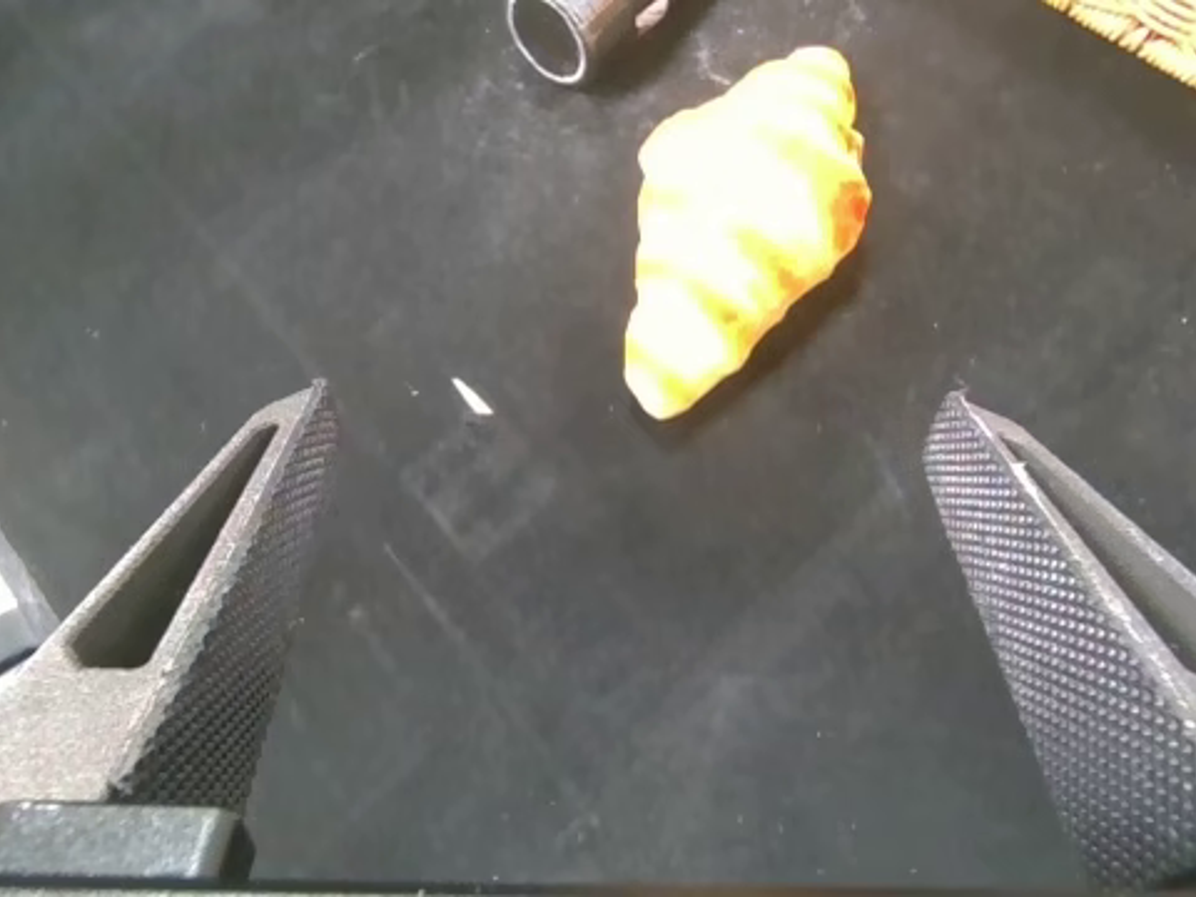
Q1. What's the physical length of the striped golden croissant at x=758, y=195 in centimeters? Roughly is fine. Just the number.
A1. 12

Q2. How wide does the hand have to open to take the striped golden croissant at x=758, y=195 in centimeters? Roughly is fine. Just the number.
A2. 8

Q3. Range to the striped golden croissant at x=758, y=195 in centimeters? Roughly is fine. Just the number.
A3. 27

